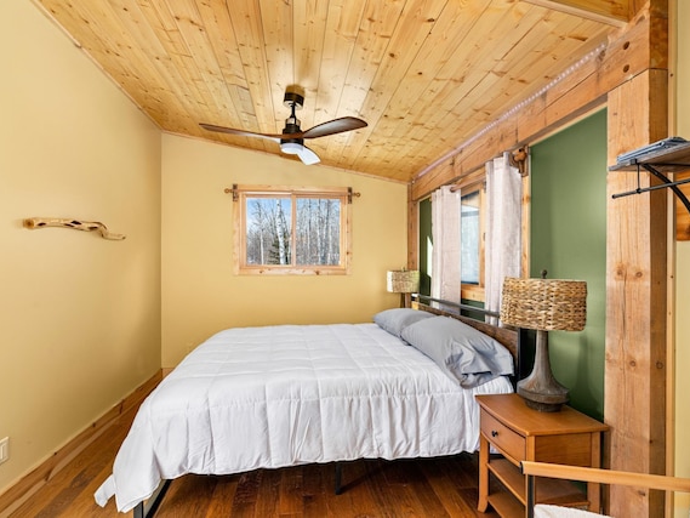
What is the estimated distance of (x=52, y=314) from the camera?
2325 millimetres

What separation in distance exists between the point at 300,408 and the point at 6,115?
232 cm

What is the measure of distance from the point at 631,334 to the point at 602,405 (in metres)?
0.48

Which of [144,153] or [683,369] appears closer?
[683,369]

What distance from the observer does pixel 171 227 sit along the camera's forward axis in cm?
416

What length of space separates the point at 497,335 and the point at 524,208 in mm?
868

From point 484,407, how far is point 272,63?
2.47 metres

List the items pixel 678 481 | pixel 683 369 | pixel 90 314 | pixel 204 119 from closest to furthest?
pixel 678 481 < pixel 683 369 < pixel 90 314 < pixel 204 119

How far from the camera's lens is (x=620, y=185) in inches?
59.6

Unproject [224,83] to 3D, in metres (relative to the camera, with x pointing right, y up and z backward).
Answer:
(-0.95, 1.39, -2.75)

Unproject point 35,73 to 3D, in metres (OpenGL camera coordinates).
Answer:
(-1.95, 1.17, -2.19)

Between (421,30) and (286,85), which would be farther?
(286,85)

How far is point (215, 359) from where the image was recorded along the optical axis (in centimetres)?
228

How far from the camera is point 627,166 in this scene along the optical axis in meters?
1.27

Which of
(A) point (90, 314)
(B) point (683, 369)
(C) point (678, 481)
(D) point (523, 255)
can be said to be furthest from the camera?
(A) point (90, 314)

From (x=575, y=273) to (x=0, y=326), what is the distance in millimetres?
3163

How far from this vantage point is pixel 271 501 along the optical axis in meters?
2.01

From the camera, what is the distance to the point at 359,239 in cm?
442

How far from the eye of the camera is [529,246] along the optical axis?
2264 millimetres

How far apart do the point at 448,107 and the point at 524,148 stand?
0.59 meters

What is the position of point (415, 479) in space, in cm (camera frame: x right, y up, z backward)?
(45, -141, -222)

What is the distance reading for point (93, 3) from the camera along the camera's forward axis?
2.07 m

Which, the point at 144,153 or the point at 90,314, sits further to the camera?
the point at 144,153
